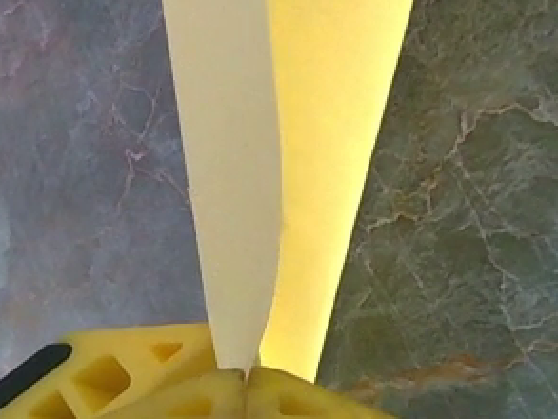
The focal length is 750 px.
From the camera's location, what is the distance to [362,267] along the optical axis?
0.543ft

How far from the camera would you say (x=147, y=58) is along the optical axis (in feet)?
0.694

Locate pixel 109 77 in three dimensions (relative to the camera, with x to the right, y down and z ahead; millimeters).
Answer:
(-54, -42, 234)

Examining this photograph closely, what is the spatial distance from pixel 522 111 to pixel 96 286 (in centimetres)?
21.6

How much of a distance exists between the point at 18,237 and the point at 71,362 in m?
0.227

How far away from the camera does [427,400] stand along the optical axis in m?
0.162

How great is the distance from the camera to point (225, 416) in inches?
3.13

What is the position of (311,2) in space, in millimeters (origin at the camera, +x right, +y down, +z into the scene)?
(6, -38, 135)

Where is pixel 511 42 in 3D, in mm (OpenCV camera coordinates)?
(37, -27, 119)

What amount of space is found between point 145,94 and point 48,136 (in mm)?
92

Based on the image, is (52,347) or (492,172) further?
(52,347)

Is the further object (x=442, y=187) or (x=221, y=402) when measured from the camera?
(x=442, y=187)

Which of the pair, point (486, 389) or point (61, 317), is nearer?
point (486, 389)

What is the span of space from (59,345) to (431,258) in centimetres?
8.2

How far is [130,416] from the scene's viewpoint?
0.258 ft

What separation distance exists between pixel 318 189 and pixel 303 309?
3.0cm

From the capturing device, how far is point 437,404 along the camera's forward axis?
0.526 feet

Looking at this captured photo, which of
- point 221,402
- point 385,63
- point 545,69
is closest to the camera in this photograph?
point 221,402

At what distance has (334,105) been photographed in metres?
0.143

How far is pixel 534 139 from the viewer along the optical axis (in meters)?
0.121

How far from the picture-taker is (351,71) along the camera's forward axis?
138 millimetres

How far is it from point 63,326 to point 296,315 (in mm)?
208

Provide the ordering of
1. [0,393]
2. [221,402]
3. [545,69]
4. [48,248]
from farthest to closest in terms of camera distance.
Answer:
[48,248] → [0,393] → [545,69] → [221,402]
